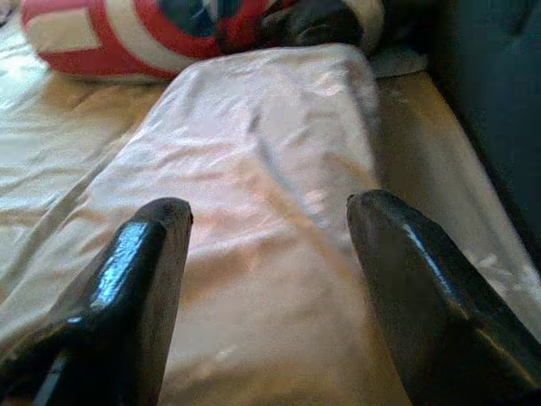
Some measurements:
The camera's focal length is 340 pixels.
Comparing the point at <510, 322> and the point at <516, 55>, the smaller distance from the camera belongs to the point at <510, 322>.
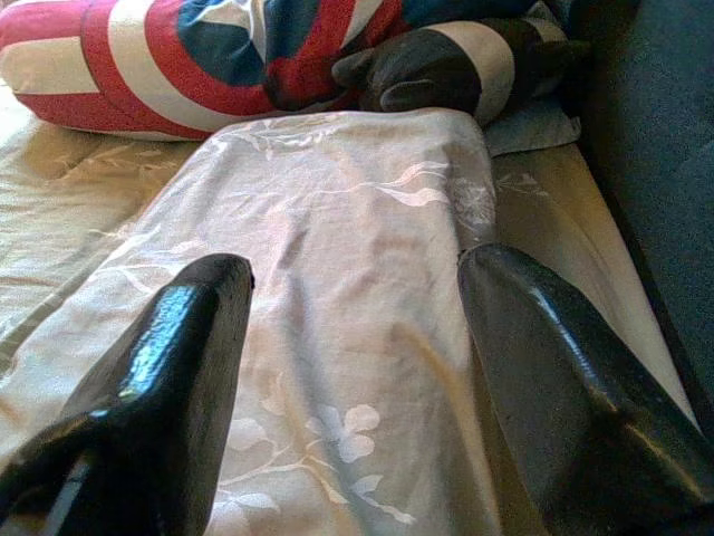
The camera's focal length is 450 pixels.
Comparing the point at <515, 409> and the point at <276, 179>, the smaller distance from the camera belongs to the point at <515, 409>.
